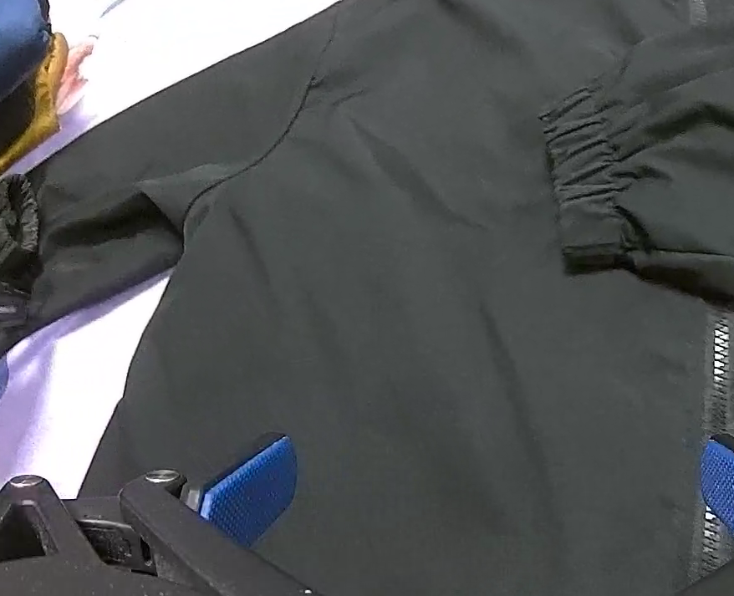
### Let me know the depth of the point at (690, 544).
18.3 centimeters.

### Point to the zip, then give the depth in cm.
(722, 390), 20.1 centimeters

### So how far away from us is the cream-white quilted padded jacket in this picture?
I don't see a cream-white quilted padded jacket.

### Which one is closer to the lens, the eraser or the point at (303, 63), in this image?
I can't tell, because I don't see any eraser.

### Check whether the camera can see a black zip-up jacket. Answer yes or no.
Yes.

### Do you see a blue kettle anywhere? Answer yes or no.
No.

